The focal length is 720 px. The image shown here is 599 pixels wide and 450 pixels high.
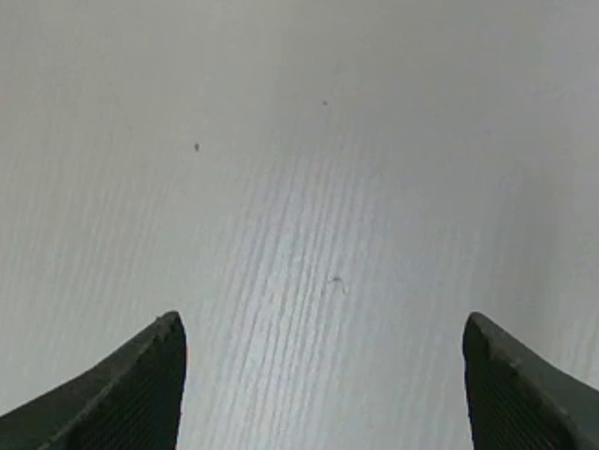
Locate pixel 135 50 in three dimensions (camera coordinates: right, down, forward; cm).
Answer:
(-7.3, -7.7, 32.4)

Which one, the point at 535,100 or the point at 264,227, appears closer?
the point at 535,100

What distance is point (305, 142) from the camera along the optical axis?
29.7cm

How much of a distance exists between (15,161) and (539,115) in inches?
9.22

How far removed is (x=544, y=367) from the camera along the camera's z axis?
108 mm

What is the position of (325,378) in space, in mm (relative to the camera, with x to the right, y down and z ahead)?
(11, 62, 289)

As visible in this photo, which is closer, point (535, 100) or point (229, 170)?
point (535, 100)

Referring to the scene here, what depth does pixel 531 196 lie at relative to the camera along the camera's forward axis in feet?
0.880

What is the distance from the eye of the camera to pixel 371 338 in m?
0.284

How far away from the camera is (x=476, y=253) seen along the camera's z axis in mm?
273

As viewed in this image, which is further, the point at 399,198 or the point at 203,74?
the point at 203,74

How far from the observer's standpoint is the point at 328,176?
293 mm

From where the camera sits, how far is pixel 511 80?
27.3 centimetres

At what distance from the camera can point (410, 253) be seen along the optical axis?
28.1 cm

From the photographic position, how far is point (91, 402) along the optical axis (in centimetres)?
9.9

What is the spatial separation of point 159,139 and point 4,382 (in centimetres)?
13.5

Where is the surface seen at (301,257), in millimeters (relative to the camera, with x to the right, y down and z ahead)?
(1, 13, 295)

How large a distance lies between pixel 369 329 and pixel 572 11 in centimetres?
14.4

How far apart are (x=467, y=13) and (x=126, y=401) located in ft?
0.735

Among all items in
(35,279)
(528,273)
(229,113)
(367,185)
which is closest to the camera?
(528,273)

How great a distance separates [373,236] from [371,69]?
6.8 centimetres

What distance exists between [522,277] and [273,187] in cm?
10.6

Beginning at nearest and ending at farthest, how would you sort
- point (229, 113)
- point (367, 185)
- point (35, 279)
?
point (367, 185), point (229, 113), point (35, 279)
